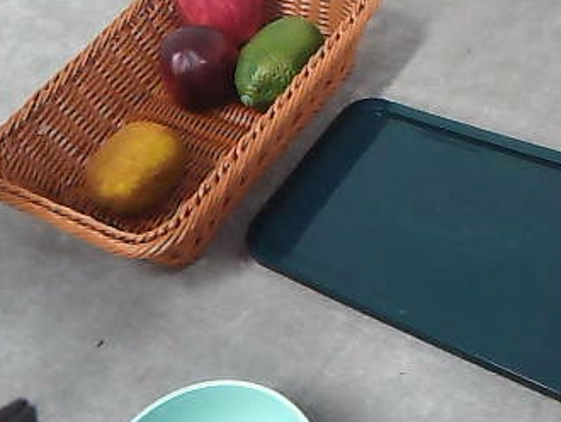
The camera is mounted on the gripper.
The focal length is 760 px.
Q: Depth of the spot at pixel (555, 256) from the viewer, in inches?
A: Roughly 17.9 inches.
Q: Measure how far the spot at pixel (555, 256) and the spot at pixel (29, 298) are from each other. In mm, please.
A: It comes to 349 millimeters.
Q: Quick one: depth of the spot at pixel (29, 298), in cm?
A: Around 53.7 centimeters.
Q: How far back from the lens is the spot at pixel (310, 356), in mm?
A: Roughly 455 millimeters.
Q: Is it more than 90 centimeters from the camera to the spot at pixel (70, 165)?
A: no
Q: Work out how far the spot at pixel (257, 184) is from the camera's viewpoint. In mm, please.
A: Approximately 554 millimeters.
